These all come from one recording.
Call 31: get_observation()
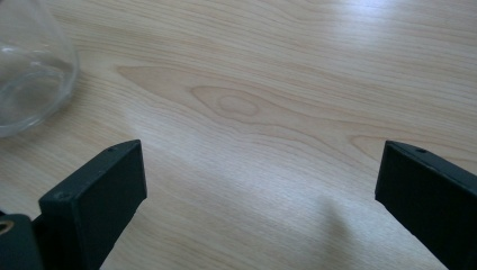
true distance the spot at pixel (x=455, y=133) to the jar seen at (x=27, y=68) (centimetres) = 27
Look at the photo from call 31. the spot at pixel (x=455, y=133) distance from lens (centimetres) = 13
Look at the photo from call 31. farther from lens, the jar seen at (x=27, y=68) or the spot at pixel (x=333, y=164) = jar seen at (x=27, y=68)
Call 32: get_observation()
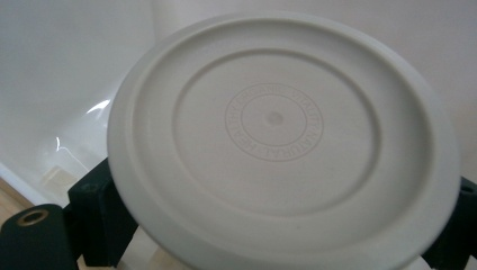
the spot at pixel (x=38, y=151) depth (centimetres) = 14
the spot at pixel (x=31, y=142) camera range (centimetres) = 14
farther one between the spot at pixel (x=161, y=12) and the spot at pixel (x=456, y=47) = spot at pixel (x=161, y=12)
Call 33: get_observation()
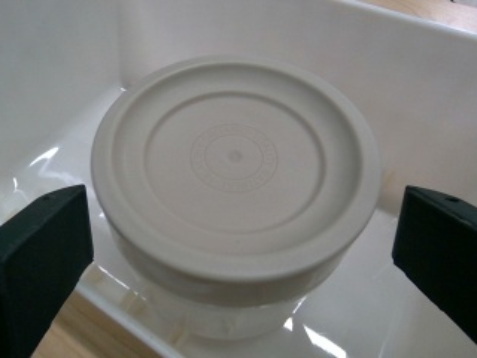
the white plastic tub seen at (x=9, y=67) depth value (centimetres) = 15
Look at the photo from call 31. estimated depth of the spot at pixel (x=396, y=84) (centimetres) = 15
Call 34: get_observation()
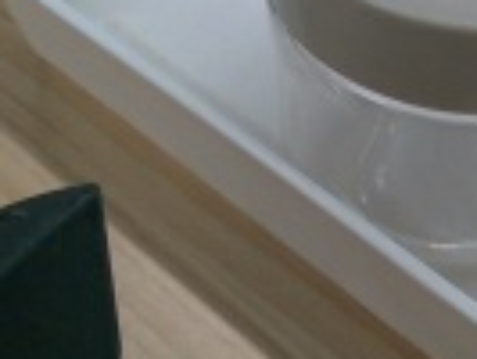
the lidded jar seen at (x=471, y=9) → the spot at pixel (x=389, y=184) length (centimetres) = 5
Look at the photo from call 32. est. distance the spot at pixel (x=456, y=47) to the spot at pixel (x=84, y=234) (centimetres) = 16
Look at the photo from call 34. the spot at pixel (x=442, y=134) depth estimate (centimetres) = 14
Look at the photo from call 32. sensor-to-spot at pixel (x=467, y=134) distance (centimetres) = 12
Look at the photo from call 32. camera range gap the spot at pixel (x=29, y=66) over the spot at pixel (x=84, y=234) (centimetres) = 6
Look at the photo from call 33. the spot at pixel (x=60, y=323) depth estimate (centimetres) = 14
